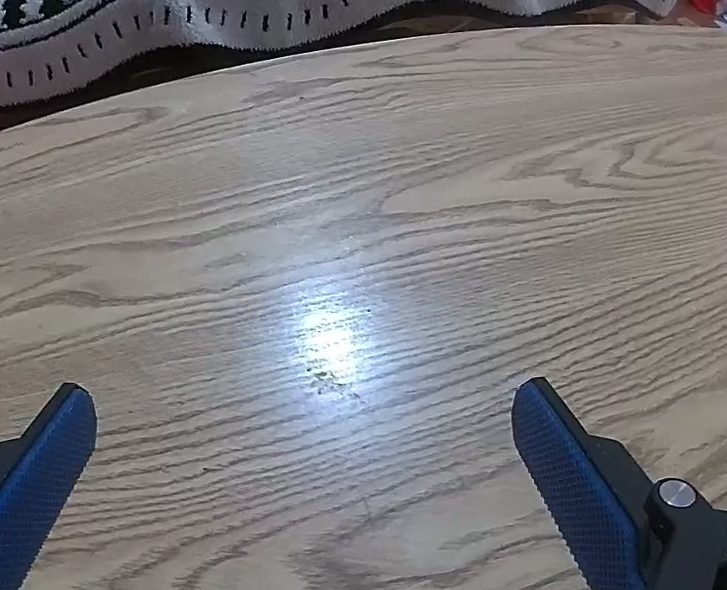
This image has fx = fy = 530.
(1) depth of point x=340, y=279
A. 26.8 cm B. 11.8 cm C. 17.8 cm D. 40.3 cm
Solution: A.
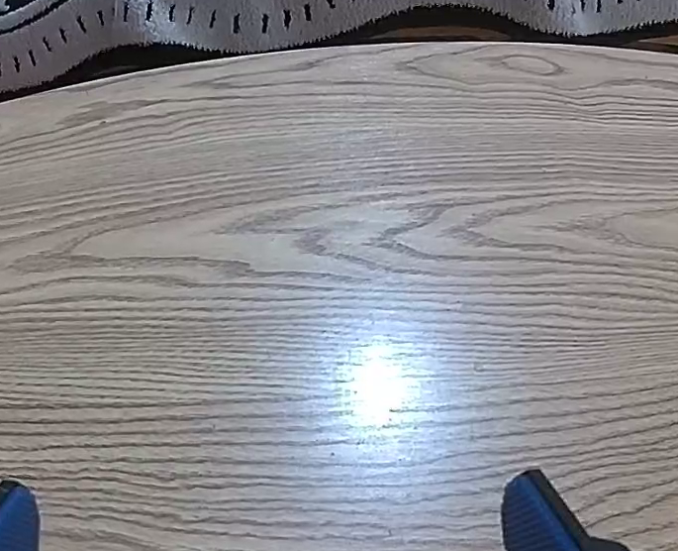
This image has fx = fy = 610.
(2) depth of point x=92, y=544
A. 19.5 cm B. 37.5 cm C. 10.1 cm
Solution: A.
